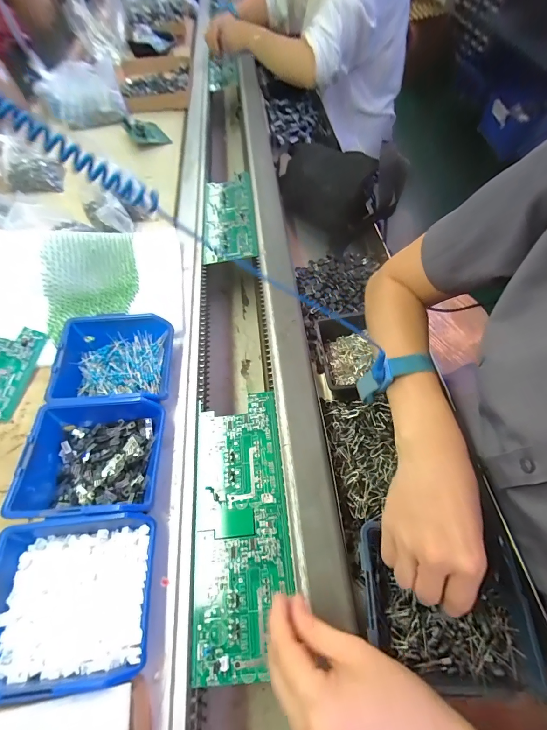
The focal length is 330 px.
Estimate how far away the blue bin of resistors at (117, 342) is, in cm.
41.6
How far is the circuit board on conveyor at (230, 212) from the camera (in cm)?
63.2
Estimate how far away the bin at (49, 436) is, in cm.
35.4
